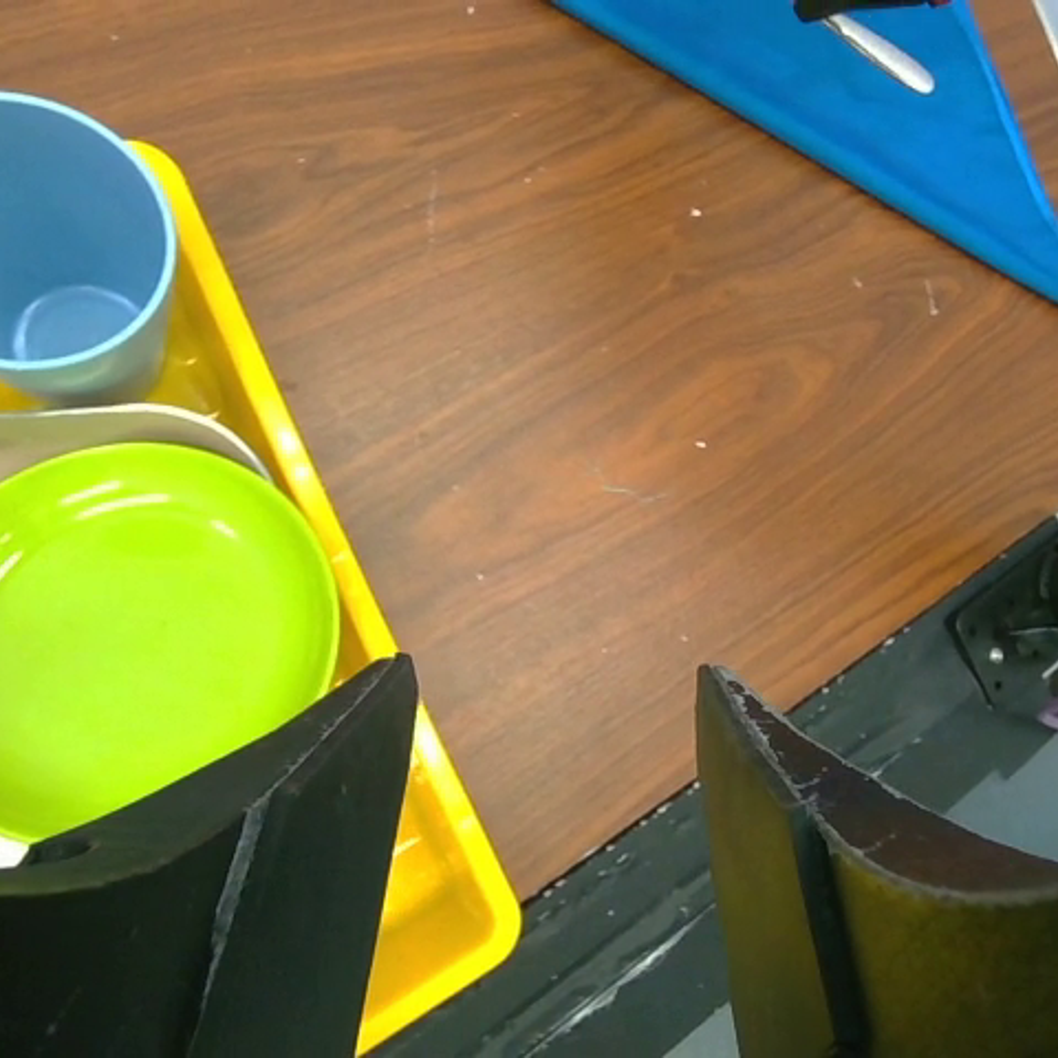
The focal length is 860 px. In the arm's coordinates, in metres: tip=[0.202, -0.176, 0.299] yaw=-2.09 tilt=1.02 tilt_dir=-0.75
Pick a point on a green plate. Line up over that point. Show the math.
Green plate: pixel (124, 616)
Going straight down, the gripper lands at: (361, 660)
Offset right in the image ≈ -0.095 m
Offset up in the image ≈ 0.017 m
Image right, in the arm's axes = (cos(yaw), sin(yaw)) = (cos(-2.09), sin(-2.09)) = (-0.496, -0.868)
Image up, in the arm's axes = (-sin(yaw), cos(yaw)) = (0.868, -0.496)
Move = offset right × image right + offset up × image up = -0.095 × (-0.496, -0.868) + 0.017 × (0.868, -0.496) = (0.062, 0.074) m
Goal = tip + move = (0.202, -0.176) + (0.062, 0.074) = (0.264, -0.102) m
Length of the move = √(0.062² + 0.074²) = 0.097 m
Lined up already (within 0.02 m)? 0.097 ≥ 0.02, so no
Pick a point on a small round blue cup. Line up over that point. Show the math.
Small round blue cup: pixel (25, 221)
Going straight down, the gripper lands at: (361, 660)
Offset right in the image ≈ -0.141 m
Offset up in the image ≈ 0.167 m
Image right, in the arm's axes = (cos(yaw), sin(yaw)) = (cos(-2.09), sin(-2.09)) = (-0.496, -0.868)
Image up, in the arm's axes = (-sin(yaw), cos(yaw)) = (0.868, -0.496)
Move = offset right × image right + offset up × image up = -0.141 × (-0.496, -0.868) + 0.167 × (0.868, -0.496) = (0.215, 0.040) m
Goal = tip + move = (0.202, -0.176) + (0.215, 0.040) = (0.417, -0.136) m
Length of the move = √(0.215² + 0.040²) = 0.219 m
Lined up already (within 0.02 m)? 0.219 ≥ 0.02, so no
